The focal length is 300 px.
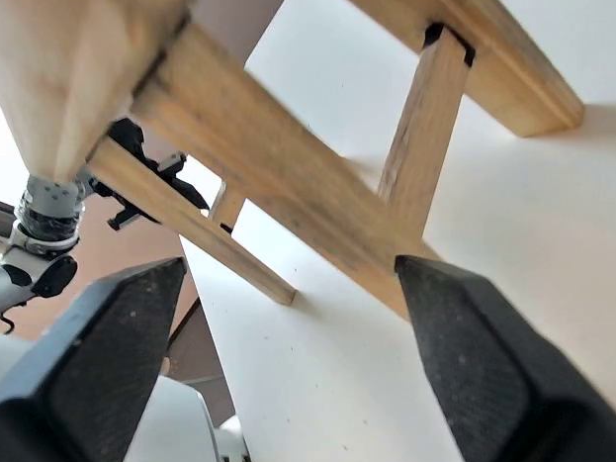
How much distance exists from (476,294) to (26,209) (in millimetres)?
461

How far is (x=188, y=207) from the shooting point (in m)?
0.240

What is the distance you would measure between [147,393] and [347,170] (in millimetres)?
93

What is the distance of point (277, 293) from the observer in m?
0.294

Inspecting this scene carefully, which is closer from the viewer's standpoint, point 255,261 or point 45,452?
point 45,452

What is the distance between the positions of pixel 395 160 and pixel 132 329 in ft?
0.373

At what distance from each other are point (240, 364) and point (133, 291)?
28.4 cm

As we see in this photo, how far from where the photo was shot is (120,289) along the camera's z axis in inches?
2.62

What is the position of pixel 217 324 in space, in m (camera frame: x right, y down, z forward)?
(-0.121, 0.125, 0.391)

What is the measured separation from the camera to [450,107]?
0.146 metres

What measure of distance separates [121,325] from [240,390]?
11.06 inches

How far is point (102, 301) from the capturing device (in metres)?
0.062

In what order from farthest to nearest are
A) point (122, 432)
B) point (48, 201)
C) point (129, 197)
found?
1. point (48, 201)
2. point (129, 197)
3. point (122, 432)

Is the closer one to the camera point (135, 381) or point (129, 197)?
point (135, 381)

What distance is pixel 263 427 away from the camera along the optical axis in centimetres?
26.1

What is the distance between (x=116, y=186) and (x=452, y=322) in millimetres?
231

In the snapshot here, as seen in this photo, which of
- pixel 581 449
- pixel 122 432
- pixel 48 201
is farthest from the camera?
pixel 48 201

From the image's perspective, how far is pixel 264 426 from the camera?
26.1cm

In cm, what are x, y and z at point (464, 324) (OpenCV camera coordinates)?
(3.4, 2.0, 6.5)

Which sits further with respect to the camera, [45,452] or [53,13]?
[53,13]

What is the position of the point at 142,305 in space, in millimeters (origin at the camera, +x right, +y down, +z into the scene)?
(-42, 19, 74)

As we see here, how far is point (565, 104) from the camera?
0.175 meters

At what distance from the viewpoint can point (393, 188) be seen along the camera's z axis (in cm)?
12.5
